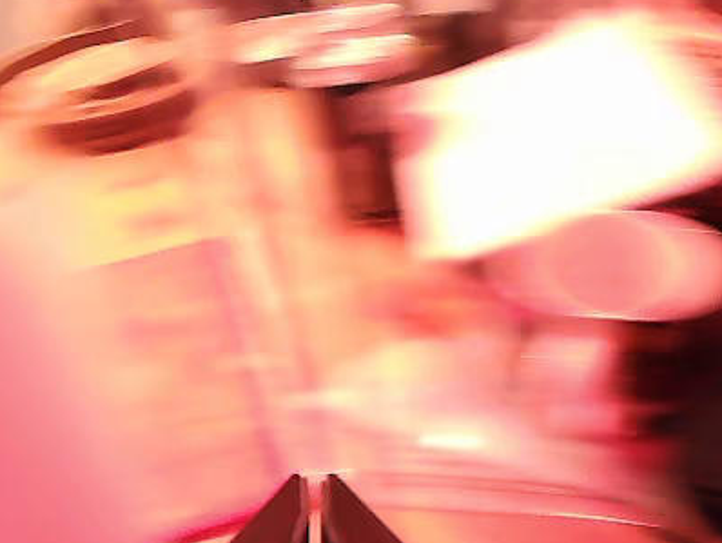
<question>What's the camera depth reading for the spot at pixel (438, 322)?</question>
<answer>Seen from the camera, the spot at pixel (438, 322) lies at a depth of 18.5 inches.</answer>
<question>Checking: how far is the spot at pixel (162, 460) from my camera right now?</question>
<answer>Looking through the camera, the spot at pixel (162, 460) is about 15.6 inches away.</answer>
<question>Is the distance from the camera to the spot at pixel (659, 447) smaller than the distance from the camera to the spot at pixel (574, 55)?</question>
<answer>Yes</answer>
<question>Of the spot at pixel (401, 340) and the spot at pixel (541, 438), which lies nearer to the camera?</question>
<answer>When the spot at pixel (401, 340) and the spot at pixel (541, 438) are compared by distance to the camera, the closer is the spot at pixel (541, 438).</answer>
